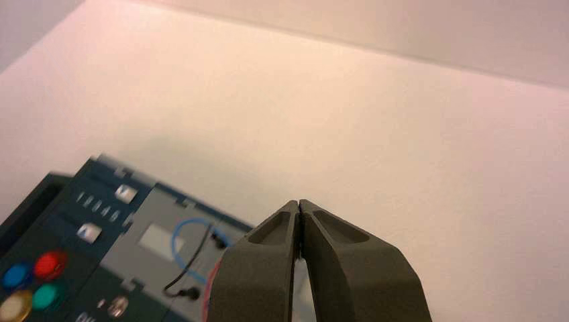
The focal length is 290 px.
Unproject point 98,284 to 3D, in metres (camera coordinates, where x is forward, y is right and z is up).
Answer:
(0.303, -0.197, -0.134)

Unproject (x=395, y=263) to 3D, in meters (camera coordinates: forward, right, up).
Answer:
(0.075, 0.030, -0.028)

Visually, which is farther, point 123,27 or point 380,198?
point 123,27

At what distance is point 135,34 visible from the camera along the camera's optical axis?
640mm

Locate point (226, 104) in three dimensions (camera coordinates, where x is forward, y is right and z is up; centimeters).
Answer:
(51.8, -10.3, 9.8)

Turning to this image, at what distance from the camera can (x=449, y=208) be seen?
395 millimetres

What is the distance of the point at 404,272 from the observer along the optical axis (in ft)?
0.236

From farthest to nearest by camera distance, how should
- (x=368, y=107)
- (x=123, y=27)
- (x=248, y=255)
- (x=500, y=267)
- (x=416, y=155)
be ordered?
1. (x=123, y=27)
2. (x=368, y=107)
3. (x=416, y=155)
4. (x=500, y=267)
5. (x=248, y=255)

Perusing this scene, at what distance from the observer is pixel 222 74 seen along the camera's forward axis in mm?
556

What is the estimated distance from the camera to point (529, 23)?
42.0cm

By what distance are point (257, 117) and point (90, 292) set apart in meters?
0.333

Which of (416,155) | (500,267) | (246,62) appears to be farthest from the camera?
(246,62)

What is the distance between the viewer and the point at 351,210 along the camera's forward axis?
40.6 centimetres

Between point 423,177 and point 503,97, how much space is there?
0.218 m

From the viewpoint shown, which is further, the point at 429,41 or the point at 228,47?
the point at 228,47

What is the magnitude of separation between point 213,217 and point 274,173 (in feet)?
0.461

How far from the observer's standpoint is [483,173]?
16.36 inches

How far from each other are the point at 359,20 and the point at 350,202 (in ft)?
1.091

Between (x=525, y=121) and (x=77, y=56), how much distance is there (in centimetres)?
87.1

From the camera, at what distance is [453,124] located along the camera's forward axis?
460 mm

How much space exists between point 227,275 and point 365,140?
41.8cm

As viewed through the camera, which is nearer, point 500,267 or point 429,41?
point 500,267

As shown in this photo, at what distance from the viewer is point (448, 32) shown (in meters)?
0.473
